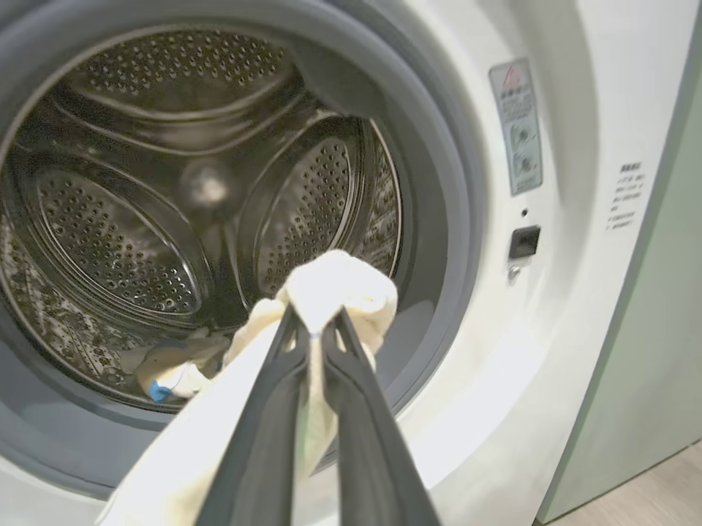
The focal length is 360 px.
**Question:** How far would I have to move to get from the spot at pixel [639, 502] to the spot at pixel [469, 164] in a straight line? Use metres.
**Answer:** About 0.686 m

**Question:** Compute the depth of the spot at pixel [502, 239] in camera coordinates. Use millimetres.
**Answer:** About 254 mm

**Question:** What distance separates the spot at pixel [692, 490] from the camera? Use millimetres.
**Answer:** About 593 mm

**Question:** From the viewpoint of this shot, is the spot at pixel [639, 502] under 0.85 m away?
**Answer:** Yes

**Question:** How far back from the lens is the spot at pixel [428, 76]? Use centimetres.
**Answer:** About 18.5 cm

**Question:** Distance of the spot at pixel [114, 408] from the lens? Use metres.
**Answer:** About 0.270 m

